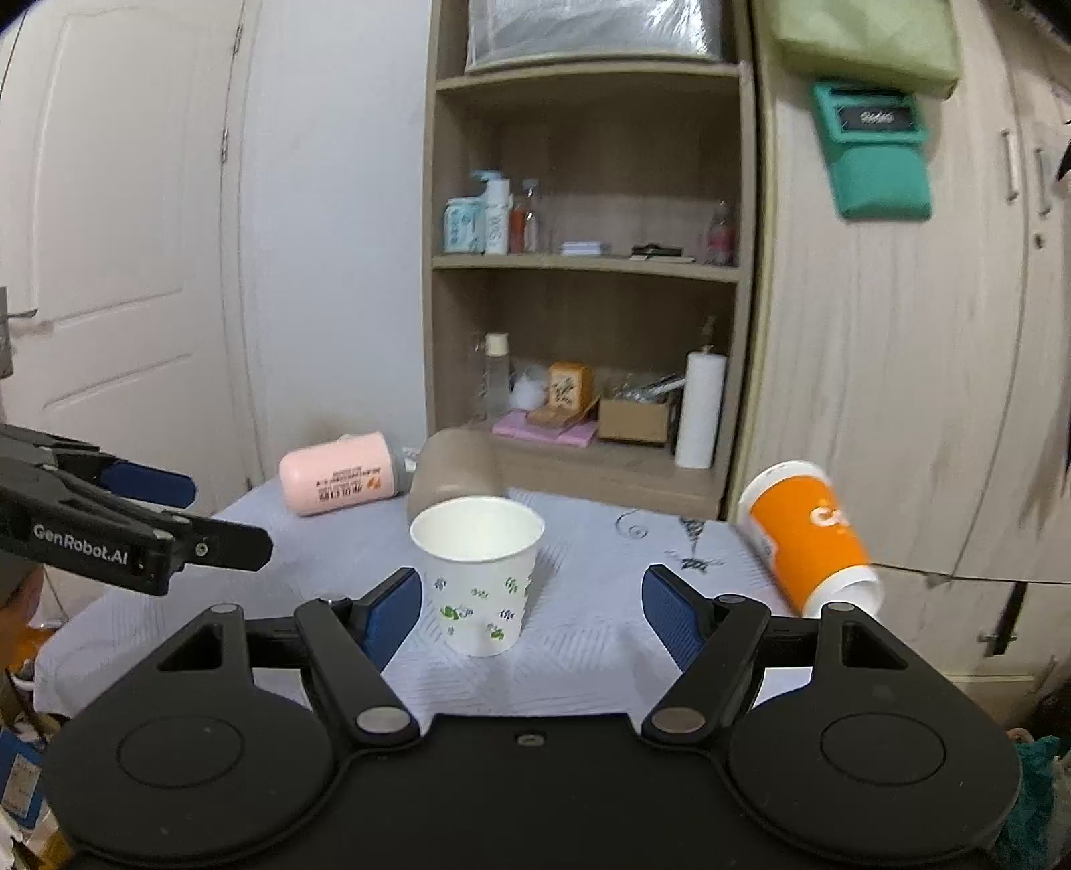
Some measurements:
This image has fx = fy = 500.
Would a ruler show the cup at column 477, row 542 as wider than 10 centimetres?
No
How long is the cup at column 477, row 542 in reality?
9.3 centimetres
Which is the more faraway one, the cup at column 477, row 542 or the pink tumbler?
The pink tumbler
